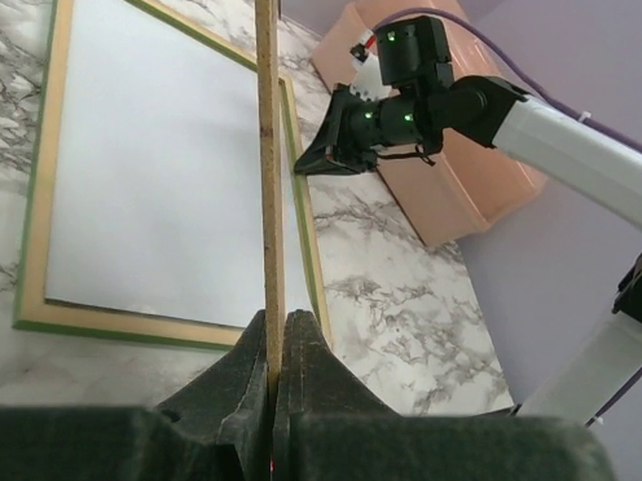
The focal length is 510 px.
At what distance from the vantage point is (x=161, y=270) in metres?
0.492

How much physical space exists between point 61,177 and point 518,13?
2.940 ft

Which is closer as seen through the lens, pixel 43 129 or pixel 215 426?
pixel 215 426

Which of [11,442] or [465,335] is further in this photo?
[465,335]

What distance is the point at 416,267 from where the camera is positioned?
84.8cm

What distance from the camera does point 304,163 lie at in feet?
2.176

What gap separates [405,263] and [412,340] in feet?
0.452

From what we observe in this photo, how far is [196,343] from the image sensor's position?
485 mm

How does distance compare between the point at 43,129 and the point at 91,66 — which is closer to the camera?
the point at 43,129

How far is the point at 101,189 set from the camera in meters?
0.484

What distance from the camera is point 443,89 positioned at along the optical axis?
20.62 inches

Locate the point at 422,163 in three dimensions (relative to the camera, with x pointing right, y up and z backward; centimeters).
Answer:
(16.4, 12.4, -82.7)

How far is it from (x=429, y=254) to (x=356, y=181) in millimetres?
191

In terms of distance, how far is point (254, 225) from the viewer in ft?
2.011

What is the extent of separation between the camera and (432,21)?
0.522 metres

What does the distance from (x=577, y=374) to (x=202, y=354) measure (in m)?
0.377

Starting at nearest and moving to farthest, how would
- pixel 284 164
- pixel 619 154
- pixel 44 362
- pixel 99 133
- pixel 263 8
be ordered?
pixel 263 8
pixel 44 362
pixel 619 154
pixel 99 133
pixel 284 164

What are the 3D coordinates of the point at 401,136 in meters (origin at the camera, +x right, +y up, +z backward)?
(0.088, 0.113, -0.558)

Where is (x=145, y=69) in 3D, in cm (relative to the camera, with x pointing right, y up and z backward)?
(-20.7, 20.2, -59.7)

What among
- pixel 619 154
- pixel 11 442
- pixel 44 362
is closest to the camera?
pixel 11 442

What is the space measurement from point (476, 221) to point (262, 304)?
0.411 meters

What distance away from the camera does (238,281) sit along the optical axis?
55.8cm

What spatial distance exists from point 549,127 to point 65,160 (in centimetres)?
45.2
